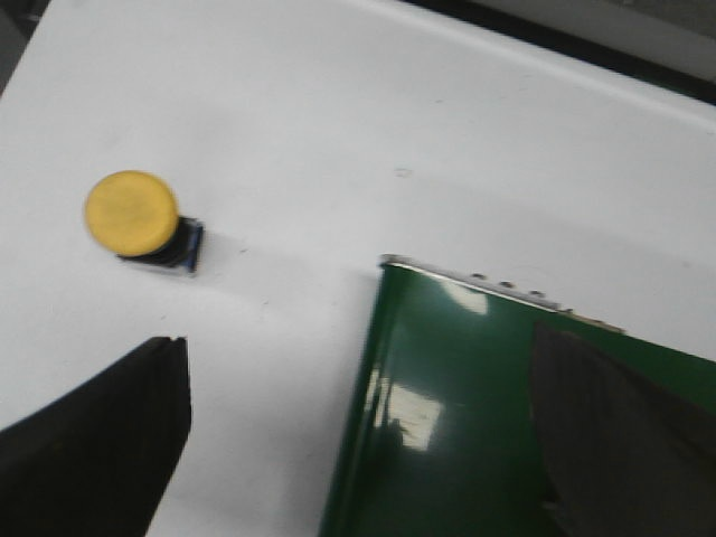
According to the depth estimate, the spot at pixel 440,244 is 0.321 m from the camera.
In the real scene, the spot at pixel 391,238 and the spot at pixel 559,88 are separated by 0.155 m, point to point.
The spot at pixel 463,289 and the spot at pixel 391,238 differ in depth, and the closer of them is the spot at pixel 463,289.
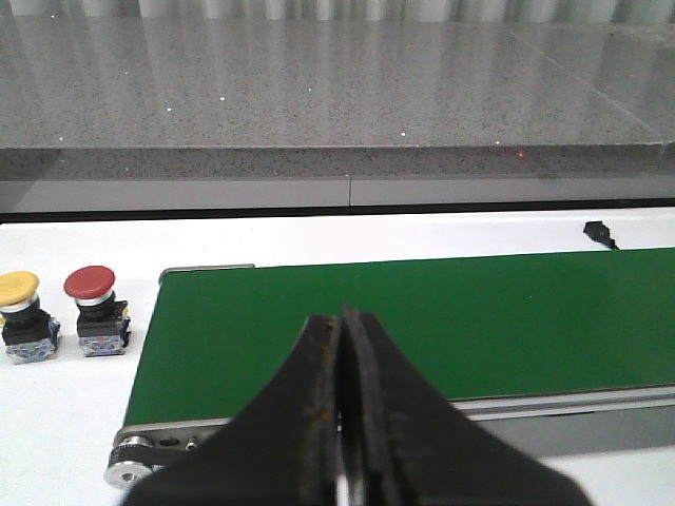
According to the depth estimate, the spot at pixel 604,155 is 0.623 m from the camera.
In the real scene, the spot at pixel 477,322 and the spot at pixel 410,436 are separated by 0.350 m, point to point.
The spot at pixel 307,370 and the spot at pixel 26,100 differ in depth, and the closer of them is the spot at pixel 307,370.
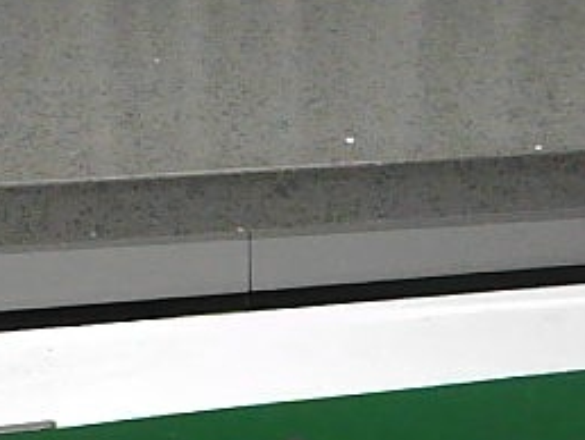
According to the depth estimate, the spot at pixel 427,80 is 0.746 m from the camera.
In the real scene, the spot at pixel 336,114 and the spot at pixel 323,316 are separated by 0.127 m, point to point.
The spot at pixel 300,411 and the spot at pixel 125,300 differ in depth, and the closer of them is the spot at pixel 300,411.
